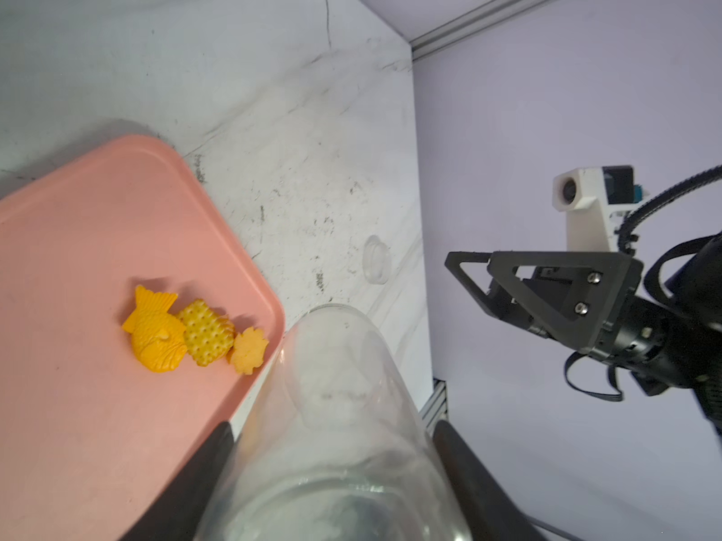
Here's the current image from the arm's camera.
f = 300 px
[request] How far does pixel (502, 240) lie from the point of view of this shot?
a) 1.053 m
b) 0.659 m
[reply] b
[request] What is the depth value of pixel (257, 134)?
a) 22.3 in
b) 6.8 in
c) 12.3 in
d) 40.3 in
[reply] c
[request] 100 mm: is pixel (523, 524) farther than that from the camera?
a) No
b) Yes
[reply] a
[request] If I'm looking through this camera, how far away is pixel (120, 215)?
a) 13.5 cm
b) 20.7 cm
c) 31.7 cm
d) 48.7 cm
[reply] b
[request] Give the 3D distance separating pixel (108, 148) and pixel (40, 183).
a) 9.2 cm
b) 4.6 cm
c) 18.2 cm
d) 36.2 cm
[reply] b
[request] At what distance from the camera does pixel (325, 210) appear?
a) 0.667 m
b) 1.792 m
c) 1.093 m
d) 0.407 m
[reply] d
